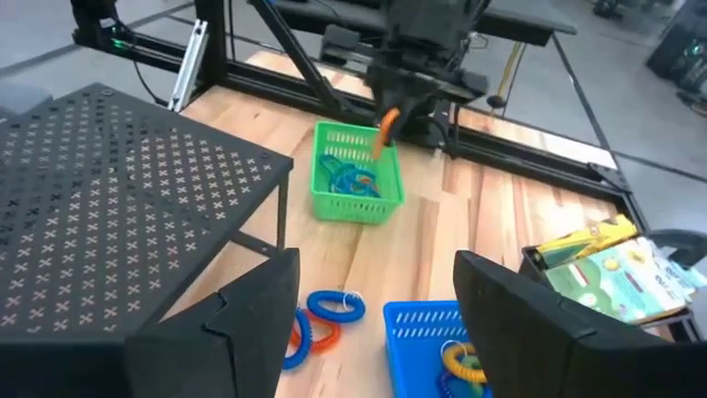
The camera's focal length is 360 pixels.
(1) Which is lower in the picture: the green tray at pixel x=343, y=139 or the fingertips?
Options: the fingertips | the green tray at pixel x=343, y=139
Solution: the fingertips
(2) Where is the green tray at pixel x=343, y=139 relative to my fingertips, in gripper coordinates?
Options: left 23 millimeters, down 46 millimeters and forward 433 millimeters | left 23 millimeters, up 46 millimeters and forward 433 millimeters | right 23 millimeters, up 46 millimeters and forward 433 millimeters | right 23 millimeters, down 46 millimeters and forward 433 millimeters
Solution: left 23 millimeters, down 46 millimeters and forward 433 millimeters
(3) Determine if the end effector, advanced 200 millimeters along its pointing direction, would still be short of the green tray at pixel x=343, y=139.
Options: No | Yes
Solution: Yes
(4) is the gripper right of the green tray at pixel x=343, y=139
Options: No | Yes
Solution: Yes
